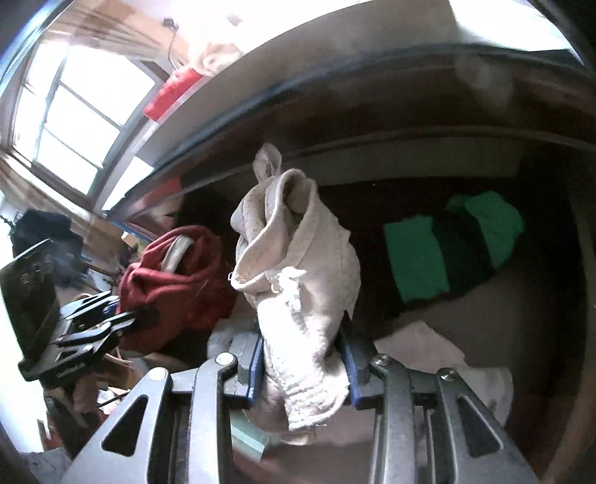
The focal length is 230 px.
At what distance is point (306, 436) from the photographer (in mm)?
69

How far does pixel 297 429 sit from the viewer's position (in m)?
0.063

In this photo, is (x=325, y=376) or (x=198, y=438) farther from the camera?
(x=325, y=376)

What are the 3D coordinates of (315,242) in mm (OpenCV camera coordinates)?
(6, -5, 88)

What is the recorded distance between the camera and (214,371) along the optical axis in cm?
6.3

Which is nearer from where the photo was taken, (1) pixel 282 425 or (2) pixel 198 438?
(2) pixel 198 438

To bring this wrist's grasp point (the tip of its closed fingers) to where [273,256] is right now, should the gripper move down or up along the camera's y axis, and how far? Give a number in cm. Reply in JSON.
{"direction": "up", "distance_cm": 3.6}

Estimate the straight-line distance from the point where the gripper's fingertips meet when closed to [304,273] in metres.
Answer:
0.056

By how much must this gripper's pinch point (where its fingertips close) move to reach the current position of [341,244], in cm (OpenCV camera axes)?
(1.5, -4.1, -3.7)

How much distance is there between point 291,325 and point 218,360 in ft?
0.095

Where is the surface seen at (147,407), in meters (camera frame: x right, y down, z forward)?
(-0.044, 0.043, 0.044)

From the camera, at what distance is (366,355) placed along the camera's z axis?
7.1 cm

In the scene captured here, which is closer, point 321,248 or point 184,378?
point 184,378

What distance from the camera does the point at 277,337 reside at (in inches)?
2.84

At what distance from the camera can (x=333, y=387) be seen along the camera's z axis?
2.60 inches

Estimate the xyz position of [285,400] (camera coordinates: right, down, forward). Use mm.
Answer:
(-5, 48, 65)

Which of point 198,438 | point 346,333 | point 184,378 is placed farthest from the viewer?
point 346,333

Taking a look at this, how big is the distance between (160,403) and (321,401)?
4.9 cm

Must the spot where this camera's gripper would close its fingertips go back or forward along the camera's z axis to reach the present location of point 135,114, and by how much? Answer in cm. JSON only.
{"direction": "forward", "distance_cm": 87.0}

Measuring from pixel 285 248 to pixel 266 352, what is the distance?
3.9 cm

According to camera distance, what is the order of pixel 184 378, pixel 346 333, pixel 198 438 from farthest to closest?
pixel 346 333 → pixel 184 378 → pixel 198 438

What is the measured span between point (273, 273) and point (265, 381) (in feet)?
0.130

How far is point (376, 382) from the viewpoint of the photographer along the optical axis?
0.204ft

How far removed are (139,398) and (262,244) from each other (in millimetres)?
70

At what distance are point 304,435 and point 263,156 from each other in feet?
0.466

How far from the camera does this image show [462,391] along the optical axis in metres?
0.049

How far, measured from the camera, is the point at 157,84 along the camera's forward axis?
86.3 centimetres
